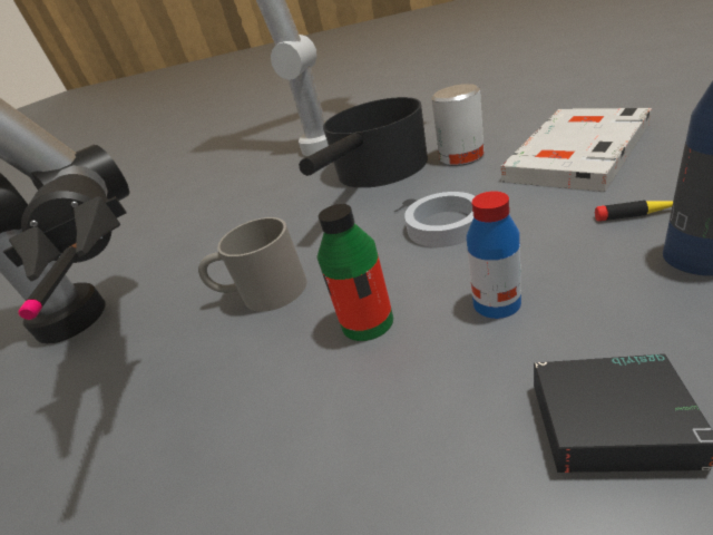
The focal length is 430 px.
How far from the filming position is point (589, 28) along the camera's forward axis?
1249mm

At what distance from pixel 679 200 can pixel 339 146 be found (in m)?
0.391

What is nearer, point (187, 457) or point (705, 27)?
point (187, 457)

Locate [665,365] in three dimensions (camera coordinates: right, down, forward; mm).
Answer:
(213, 67, 293)

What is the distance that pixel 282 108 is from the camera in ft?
4.421

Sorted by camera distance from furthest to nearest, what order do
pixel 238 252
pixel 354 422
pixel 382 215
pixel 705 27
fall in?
pixel 705 27
pixel 382 215
pixel 238 252
pixel 354 422

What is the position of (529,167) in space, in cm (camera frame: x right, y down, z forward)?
(23.6, -13.6, 58.0)

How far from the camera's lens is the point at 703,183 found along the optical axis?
0.348 m

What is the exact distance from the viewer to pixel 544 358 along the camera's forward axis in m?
0.356

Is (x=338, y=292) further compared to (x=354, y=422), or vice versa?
(x=338, y=292)

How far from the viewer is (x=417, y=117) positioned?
679 mm

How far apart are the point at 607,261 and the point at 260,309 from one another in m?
0.379

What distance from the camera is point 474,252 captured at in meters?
0.374

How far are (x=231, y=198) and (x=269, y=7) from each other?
1.145ft

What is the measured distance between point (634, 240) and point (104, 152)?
0.602 meters

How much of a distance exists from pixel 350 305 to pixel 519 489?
0.197m

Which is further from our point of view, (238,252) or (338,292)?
(238,252)

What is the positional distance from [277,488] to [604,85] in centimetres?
92.3

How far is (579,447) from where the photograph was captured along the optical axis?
0.860ft

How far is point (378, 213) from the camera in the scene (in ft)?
2.071

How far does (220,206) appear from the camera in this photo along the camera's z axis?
2.626 feet

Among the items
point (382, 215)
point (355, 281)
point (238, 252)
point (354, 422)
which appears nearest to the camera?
point (354, 422)

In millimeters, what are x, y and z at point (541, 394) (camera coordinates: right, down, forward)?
(131, 90, 301)
